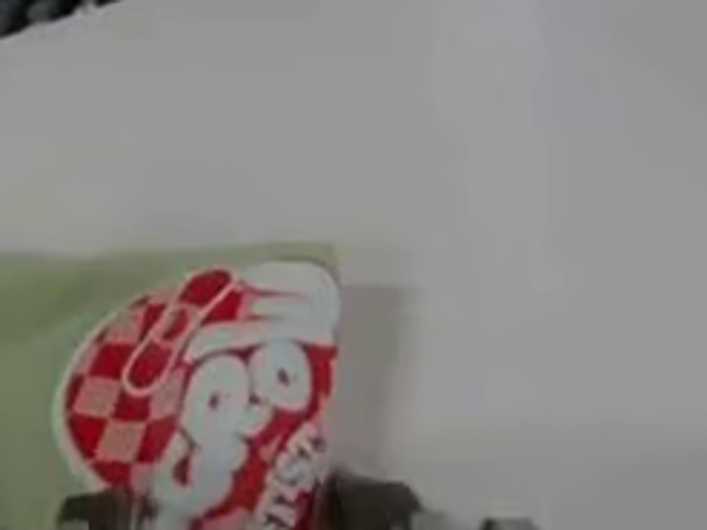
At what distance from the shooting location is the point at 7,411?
281 millimetres

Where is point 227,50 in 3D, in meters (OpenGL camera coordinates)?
(-0.058, 0.096, -0.425)

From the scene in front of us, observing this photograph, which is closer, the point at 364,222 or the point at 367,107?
the point at 364,222

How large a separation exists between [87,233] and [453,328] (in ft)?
0.51

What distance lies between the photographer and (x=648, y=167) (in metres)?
0.30

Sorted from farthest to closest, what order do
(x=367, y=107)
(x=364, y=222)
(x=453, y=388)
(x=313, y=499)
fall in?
(x=367, y=107) → (x=364, y=222) → (x=453, y=388) → (x=313, y=499)

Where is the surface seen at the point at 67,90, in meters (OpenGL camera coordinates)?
(-0.138, 0.084, -0.444)

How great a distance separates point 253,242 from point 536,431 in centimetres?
12.4

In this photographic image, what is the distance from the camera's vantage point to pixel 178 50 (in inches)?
17.25

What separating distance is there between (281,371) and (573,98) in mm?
151

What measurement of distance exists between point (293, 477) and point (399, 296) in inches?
3.20

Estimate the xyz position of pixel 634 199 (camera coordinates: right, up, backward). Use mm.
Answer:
(79, 19, -289)

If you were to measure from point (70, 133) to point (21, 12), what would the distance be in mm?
876

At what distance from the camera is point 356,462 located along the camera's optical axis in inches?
9.68

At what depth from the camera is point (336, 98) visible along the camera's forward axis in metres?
0.37

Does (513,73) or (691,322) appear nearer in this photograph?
(691,322)

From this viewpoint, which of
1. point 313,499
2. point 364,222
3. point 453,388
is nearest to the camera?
point 313,499

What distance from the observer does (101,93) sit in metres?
0.43

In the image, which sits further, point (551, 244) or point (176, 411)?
point (551, 244)

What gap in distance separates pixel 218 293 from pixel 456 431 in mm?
74

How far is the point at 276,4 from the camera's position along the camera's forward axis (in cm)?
44.0

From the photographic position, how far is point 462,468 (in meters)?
0.24

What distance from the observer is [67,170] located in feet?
1.28
